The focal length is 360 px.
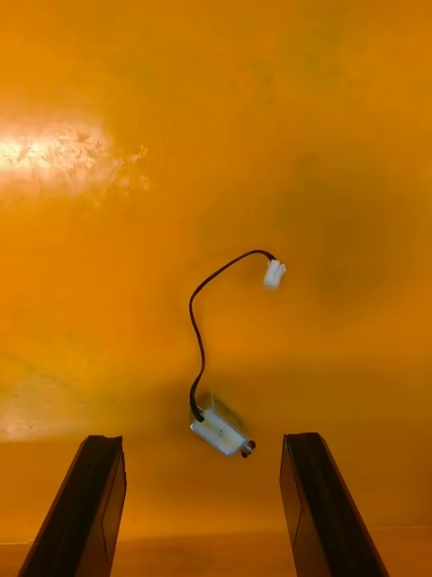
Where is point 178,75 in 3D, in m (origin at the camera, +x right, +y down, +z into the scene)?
(-0.008, -0.060, 0.103)

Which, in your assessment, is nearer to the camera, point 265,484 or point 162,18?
point 162,18

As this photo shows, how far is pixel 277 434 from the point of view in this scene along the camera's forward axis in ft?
0.454

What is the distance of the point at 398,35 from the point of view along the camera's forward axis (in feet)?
0.338

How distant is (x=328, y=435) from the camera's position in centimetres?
14.0

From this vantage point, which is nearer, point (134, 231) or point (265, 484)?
point (134, 231)

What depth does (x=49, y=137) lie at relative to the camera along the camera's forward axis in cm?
10.6

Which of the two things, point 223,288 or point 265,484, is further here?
point 265,484

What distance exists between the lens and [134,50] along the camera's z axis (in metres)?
0.101

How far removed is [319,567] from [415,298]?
9.2cm

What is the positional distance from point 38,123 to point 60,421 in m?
0.104

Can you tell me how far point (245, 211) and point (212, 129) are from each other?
2.7cm

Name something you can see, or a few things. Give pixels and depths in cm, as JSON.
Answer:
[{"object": "yellow bin", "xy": [314, 135], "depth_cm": 10.9}]

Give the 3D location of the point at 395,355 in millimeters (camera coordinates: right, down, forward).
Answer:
(71, 28, 132)

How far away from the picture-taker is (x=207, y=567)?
0.471 ft

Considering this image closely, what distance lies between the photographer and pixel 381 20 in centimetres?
10.2

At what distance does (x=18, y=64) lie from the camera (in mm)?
100

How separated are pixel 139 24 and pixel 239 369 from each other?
0.373 ft
